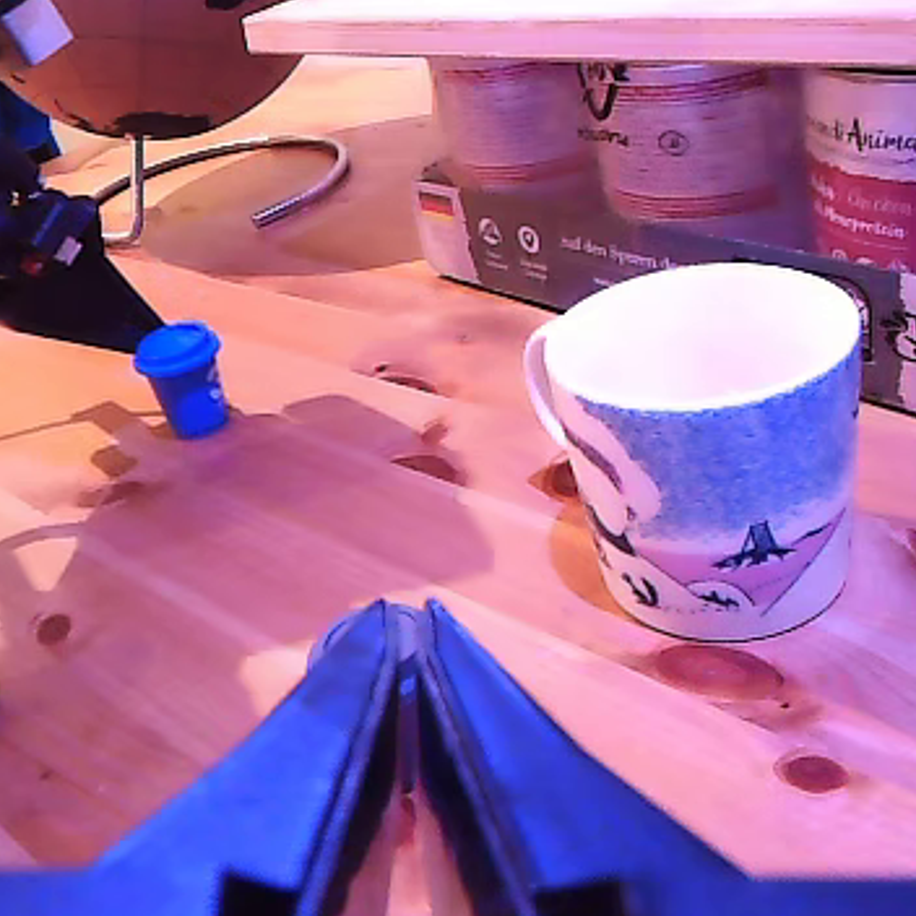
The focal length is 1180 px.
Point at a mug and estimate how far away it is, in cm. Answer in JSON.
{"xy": [737, 448], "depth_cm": 32.2}
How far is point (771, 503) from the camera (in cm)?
33.3
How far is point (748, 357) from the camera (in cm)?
35.1
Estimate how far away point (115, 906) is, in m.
0.056
